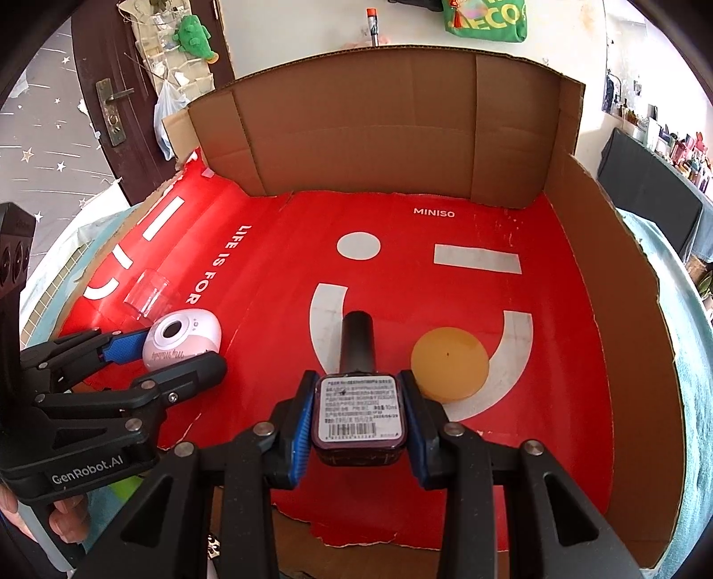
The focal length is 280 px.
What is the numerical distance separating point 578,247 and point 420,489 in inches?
6.61

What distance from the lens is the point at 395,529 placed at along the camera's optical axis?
0.087 meters

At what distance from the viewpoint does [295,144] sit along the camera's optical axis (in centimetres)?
21.6

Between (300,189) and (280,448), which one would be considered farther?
(300,189)

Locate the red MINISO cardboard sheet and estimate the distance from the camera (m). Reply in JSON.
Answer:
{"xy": [445, 276], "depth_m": 0.175}

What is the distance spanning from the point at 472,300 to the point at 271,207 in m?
0.211

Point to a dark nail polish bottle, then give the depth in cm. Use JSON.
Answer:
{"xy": [359, 414], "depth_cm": 9.3}

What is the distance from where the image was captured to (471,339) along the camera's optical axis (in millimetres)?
123

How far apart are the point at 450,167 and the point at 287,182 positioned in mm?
161

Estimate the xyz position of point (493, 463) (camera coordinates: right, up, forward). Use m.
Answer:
(0.042, -0.048, 0.067)

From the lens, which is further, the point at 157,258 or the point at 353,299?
the point at 157,258

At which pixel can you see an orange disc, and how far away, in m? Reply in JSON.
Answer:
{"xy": [450, 361], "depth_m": 0.118}

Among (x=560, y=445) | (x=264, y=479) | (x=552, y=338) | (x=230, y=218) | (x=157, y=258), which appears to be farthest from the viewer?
(x=230, y=218)

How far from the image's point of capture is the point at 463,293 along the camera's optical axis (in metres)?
0.164

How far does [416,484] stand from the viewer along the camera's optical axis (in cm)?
10.1

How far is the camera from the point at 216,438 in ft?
0.393

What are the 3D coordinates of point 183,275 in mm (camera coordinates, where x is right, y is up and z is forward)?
(-154, 30, 206)

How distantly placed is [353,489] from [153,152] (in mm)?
1084

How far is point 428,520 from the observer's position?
8.9cm

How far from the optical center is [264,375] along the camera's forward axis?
14.2cm
